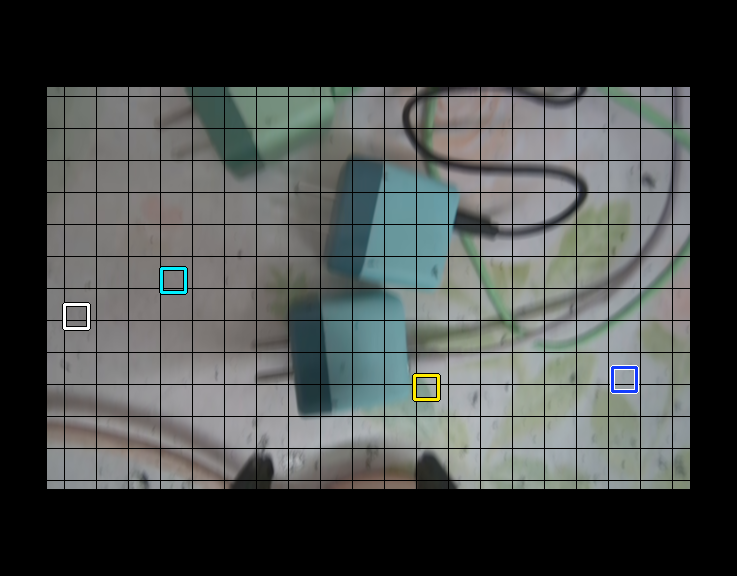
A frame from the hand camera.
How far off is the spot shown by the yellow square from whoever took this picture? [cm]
16 cm, roughly.
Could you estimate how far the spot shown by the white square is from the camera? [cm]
It's 13 cm away.
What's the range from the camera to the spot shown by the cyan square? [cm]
That's 13 cm.
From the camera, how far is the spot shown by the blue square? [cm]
Maybe 18 cm.
